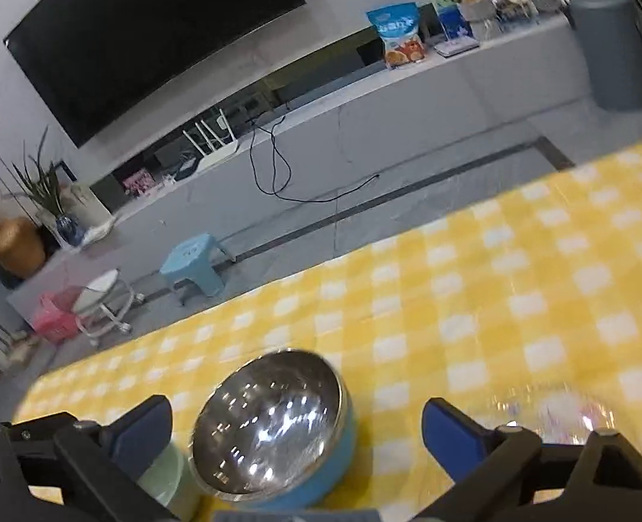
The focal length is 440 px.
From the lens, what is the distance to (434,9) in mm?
1479

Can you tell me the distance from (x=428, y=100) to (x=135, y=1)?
117.2cm

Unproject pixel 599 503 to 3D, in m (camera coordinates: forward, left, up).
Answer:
(0.054, -0.047, -0.038)

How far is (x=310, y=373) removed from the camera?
0.315 meters

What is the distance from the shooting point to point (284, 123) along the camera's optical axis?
163.3 cm

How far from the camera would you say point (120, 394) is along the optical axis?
1.760 ft

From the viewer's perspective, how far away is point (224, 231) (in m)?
1.792

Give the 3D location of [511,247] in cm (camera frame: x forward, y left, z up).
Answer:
(41.0, -18.7, 1.6)

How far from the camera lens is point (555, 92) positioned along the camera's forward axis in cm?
137.6

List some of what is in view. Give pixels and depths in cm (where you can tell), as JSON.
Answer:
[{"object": "green bowl", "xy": [168, 480]}, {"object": "blurred clear glass dish", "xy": [547, 406]}, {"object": "steel bowl", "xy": [269, 424], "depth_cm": 32.0}]

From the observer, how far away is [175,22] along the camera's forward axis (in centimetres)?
146.0

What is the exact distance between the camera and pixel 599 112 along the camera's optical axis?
1.262 meters

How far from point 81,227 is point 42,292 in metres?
0.472

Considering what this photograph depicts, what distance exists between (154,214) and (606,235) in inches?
68.02

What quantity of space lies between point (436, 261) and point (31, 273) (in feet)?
7.801

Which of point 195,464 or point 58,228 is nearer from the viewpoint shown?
point 195,464

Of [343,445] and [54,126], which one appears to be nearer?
[343,445]

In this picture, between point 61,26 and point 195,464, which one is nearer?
point 195,464
